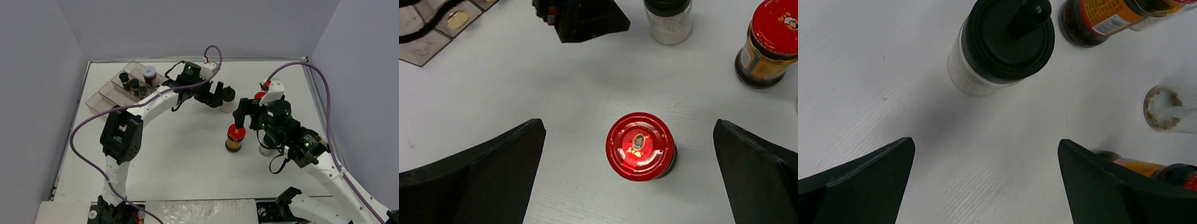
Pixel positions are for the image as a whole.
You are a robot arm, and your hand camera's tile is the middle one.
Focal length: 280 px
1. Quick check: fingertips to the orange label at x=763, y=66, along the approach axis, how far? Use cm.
Approximately 14.5 centimeters.
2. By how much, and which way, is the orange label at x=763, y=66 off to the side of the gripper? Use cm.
Should be 15.3 centimeters to the right.
